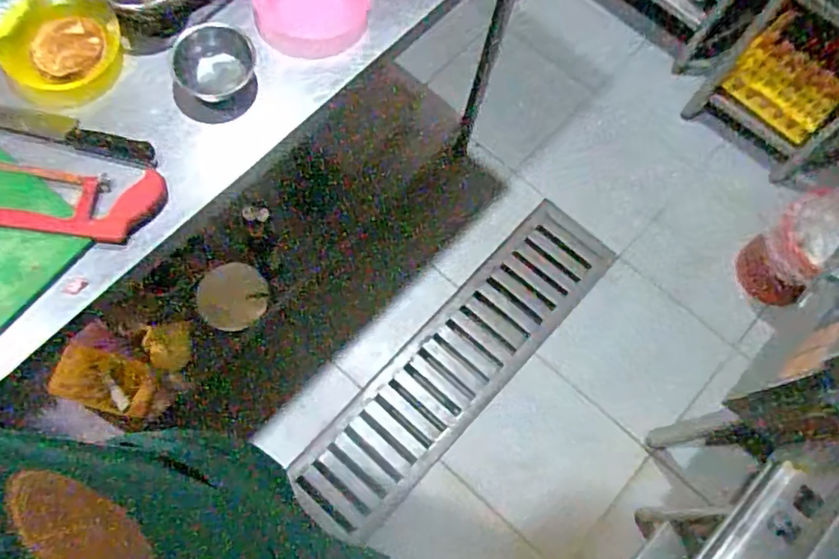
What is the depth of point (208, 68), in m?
0.83
